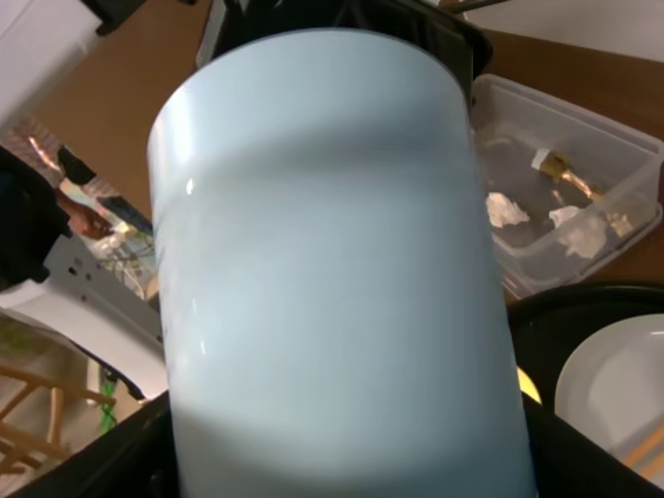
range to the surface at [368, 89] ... 7 centimeters
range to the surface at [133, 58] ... 80 centimeters
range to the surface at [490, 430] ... 7 centimeters
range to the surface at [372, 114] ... 7 centimeters
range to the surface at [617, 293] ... 46 centimeters
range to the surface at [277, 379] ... 6 centimeters
